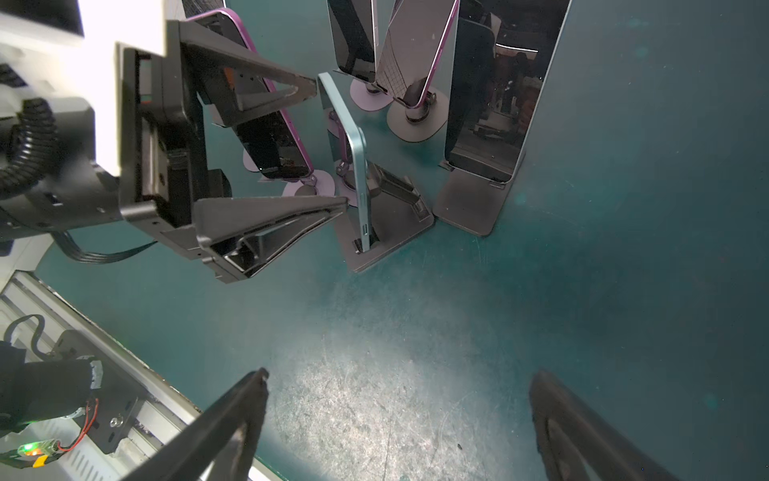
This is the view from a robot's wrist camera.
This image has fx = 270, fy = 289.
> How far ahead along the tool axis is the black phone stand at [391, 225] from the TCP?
9.0in
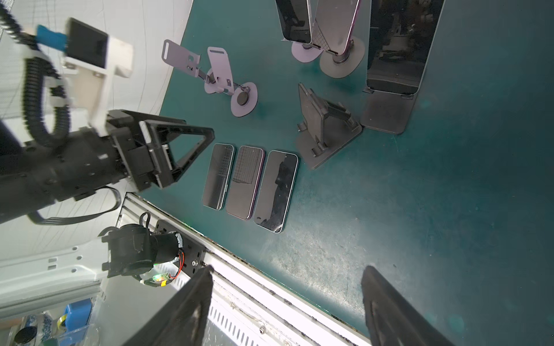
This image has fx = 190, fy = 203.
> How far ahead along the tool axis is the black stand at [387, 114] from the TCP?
10.1in
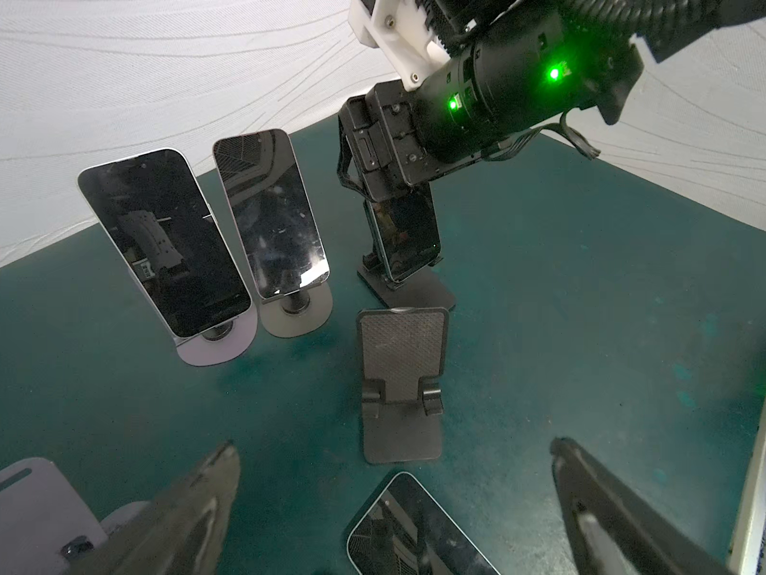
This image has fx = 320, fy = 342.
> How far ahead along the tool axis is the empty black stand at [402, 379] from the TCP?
5.5in
